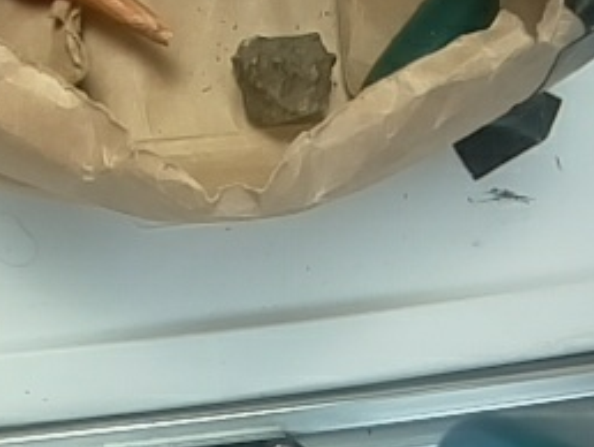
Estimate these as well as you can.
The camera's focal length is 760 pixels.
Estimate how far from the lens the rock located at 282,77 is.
I'd say 27.9 cm.
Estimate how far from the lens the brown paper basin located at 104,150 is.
I'd say 15.7 cm.
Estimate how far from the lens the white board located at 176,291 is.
I'd say 28.3 cm.
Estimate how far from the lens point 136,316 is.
I'd say 28.0 cm.
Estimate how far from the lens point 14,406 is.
I'd say 26.9 cm.
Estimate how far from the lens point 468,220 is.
I'd say 30.8 cm.
